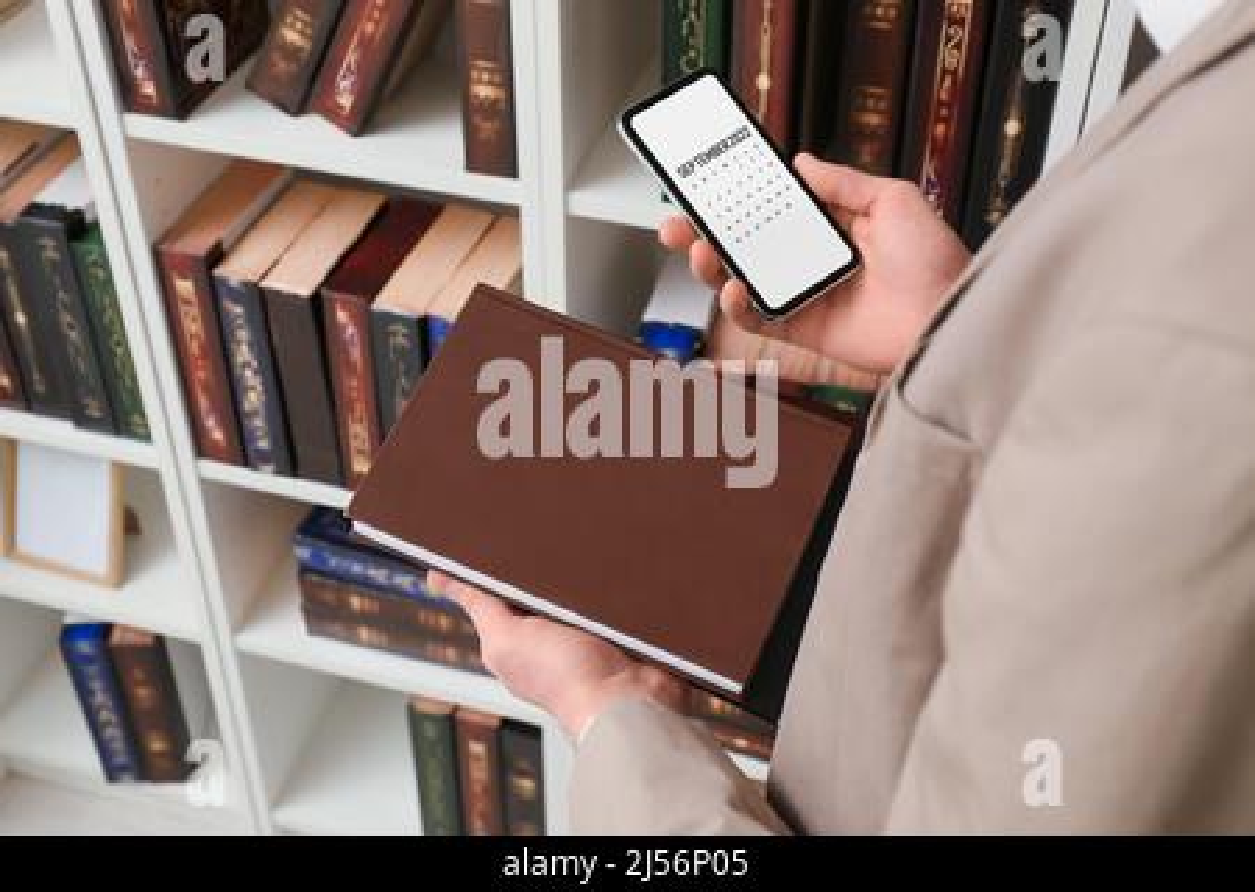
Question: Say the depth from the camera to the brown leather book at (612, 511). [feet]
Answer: 4.0

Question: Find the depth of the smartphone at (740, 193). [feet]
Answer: 4.1

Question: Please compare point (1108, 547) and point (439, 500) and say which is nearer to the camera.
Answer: point (1108, 547)

